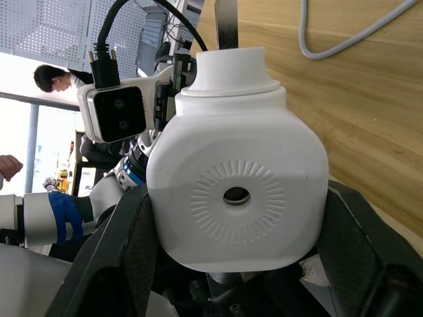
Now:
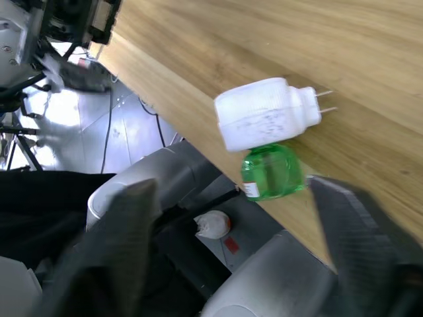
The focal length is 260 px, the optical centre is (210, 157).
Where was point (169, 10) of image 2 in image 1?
hidden
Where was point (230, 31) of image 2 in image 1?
[336, 107]
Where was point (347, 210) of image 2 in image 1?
on the gripper
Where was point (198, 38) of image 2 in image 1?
[305, 112]
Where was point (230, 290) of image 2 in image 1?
out of view
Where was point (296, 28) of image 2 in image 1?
[407, 107]
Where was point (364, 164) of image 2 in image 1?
out of view
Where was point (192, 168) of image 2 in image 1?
hidden
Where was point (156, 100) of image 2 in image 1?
hidden
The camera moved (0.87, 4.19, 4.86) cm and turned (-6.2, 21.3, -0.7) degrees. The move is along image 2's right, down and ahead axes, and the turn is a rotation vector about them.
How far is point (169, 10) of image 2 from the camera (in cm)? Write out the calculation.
Same point in image 1: hidden, so can't triangulate
Depth ≈ 32.0 cm
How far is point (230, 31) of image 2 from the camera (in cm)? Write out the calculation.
Same point in image 1: (336, 107)
Lens distortion: small
Without the rotation = (336, 107) rotated by (6.2, -21.3, 0.7) degrees = (233, 84)
Disparity in y = 84 − 31 = 53 px
Pixels from centre = 84 − 157 = -73 px
Depth = (focal length × move down − pixels from centre × move ahead) ÷ disparity = (260 × 4.19 − (-73) × 4.86) ÷ 53 = (1089.4 − (-354.78)) ÷ 53 = 1444.18 ÷ 53 = 27.2 cm
